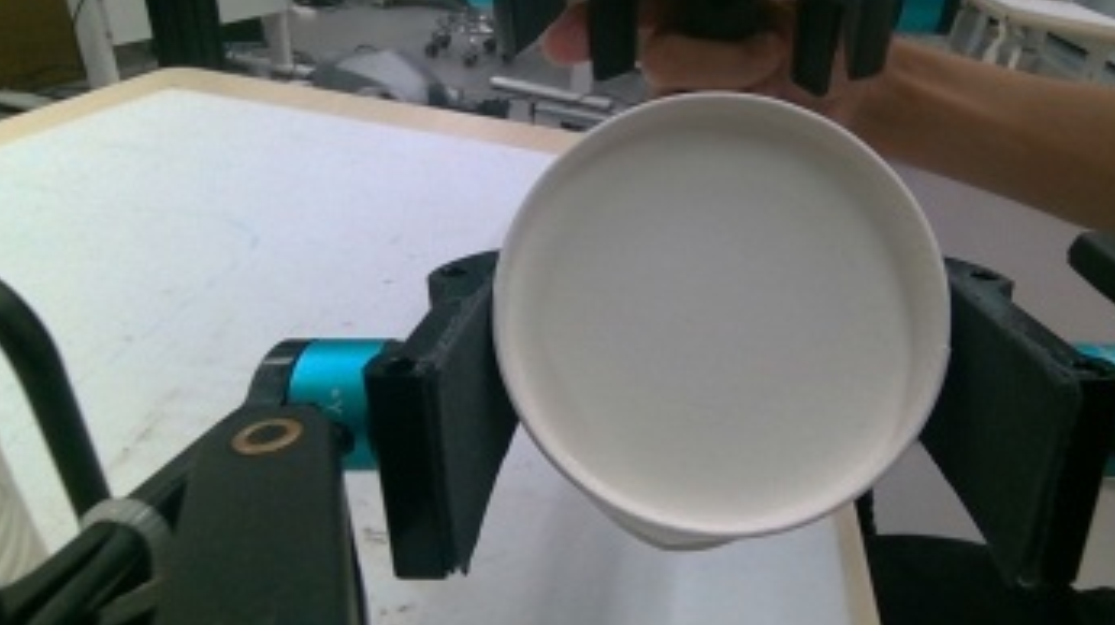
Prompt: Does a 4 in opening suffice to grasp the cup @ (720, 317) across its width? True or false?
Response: True

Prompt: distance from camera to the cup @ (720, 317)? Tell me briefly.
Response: 3.1 in or so.

